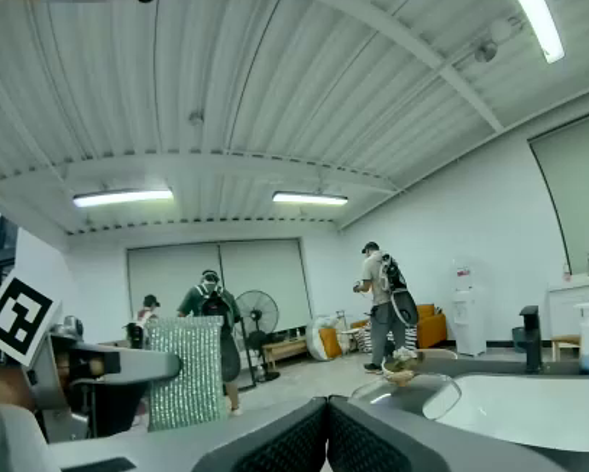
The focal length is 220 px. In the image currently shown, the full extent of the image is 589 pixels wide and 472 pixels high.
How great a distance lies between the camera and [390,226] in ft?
12.99

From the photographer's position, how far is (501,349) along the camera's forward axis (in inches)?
69.57

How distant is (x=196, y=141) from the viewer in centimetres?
234.6

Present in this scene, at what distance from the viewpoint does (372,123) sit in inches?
94.42

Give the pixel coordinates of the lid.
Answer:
[404, 384]

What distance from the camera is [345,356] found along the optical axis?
3.36 metres

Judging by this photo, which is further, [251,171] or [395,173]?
[395,173]

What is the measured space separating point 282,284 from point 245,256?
975 mm

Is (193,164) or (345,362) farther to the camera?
(345,362)

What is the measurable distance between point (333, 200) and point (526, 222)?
8.825 ft

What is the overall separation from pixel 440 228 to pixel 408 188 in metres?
0.95

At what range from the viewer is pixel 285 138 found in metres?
2.54

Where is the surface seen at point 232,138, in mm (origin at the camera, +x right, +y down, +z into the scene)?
(-688, -1081, 2405)

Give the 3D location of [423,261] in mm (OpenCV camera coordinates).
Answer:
(2135, 350, 3232)

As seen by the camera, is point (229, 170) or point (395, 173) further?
point (395, 173)

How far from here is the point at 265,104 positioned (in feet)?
6.74

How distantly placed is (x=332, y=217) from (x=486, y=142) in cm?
344.4

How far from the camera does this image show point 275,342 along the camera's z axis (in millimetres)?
3809
